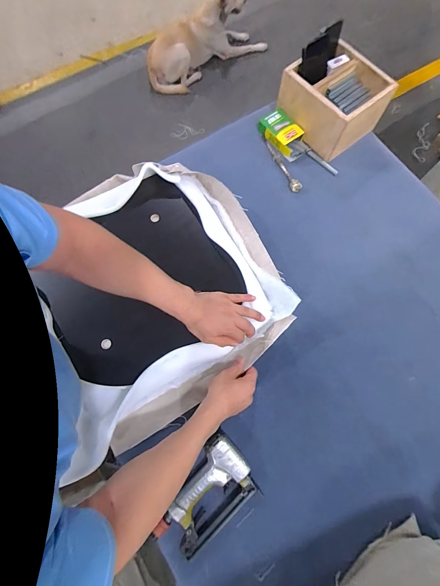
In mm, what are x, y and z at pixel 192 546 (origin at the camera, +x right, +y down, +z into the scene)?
(-52, 472, 538)

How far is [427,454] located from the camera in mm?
616

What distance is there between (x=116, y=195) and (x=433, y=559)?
93.4 centimetres

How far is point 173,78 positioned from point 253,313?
1967 mm

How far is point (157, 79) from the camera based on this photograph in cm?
184.3

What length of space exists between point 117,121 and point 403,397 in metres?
2.131

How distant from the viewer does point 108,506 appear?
1.290ft

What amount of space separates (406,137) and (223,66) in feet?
4.255

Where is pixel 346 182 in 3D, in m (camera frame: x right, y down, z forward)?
(0.344, -0.301, 0.791)

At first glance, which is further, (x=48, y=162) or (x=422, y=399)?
(x=48, y=162)

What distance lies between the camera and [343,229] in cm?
75.5

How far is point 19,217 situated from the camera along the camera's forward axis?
31.3 cm

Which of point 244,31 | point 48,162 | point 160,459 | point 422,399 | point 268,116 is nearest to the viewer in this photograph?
point 160,459

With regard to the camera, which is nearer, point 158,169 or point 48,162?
point 158,169

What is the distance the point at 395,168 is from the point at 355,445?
0.718 m

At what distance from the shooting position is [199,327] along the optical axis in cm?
55.4

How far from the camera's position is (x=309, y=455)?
1.981 feet

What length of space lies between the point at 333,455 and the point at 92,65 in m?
2.598

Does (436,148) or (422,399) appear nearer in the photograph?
(422,399)

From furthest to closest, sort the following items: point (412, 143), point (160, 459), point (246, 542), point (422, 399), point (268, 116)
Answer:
point (412, 143)
point (268, 116)
point (422, 399)
point (246, 542)
point (160, 459)

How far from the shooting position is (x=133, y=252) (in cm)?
47.3

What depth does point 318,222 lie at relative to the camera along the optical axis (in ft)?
2.498

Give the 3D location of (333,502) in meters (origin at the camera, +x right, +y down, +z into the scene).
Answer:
(0.223, 0.412, 0.570)
